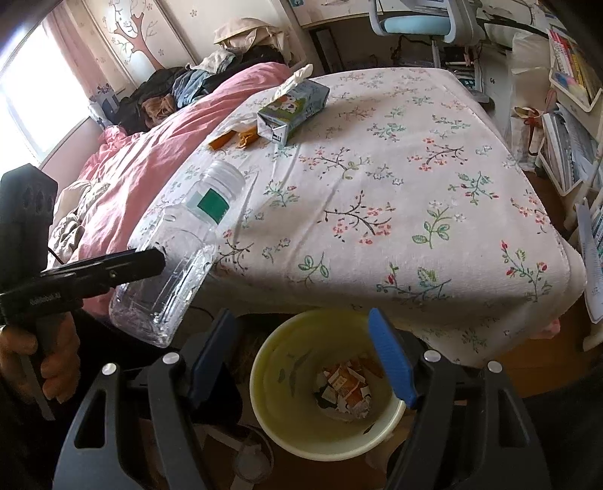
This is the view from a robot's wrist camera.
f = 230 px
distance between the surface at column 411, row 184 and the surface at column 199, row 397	19 cm.
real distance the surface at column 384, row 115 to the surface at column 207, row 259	26 cm.
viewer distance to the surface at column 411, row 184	16 cm.
